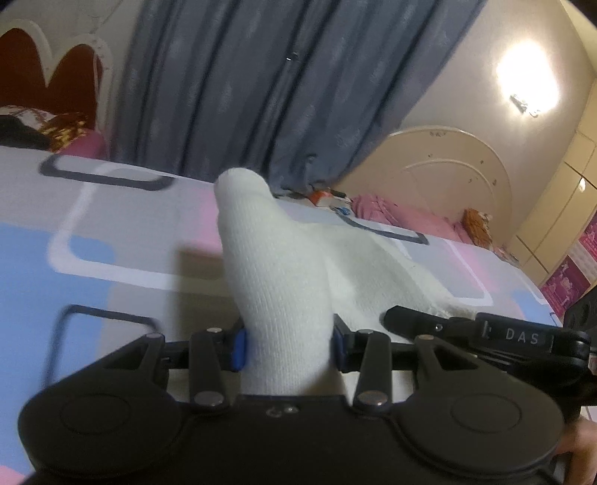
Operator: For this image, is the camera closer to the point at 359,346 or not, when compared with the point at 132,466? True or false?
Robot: False
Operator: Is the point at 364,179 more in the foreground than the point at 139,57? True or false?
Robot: False
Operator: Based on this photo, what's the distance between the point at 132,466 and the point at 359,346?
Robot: About 102mm
